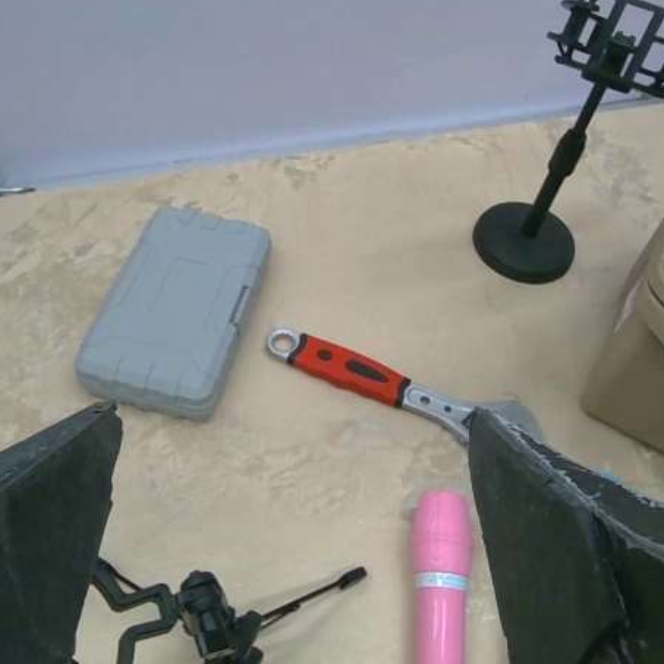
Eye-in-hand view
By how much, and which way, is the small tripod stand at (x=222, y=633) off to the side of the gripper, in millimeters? 55 mm to the left
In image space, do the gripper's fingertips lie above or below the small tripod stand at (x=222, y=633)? above
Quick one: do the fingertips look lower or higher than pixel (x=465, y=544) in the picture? higher
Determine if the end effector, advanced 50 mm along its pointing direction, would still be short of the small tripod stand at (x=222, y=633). no
